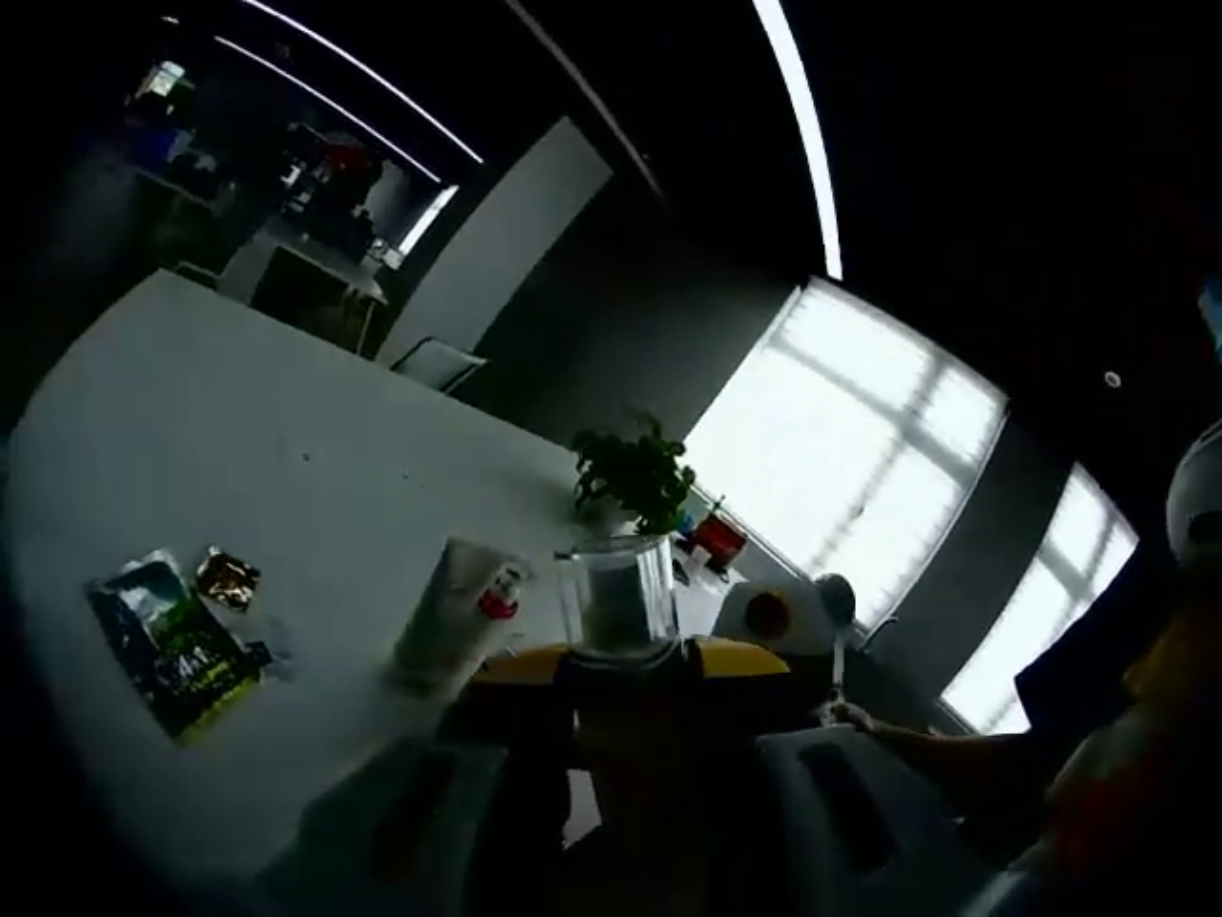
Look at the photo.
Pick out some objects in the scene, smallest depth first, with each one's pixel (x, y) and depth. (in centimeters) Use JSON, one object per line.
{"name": "white chair", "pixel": [789, 616], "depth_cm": 19.1}
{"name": "green potted plant", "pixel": [644, 478], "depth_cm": 109.5}
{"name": "white chair", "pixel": [434, 363], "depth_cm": 127.7}

